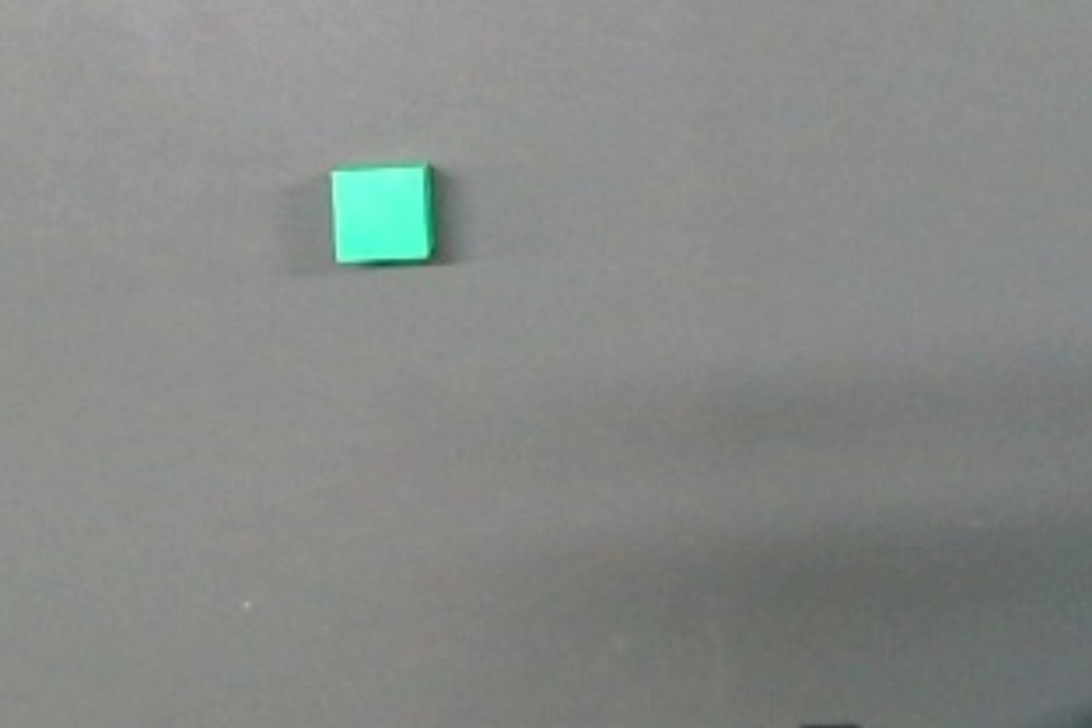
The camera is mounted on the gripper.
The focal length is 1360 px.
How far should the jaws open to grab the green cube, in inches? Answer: 1.5
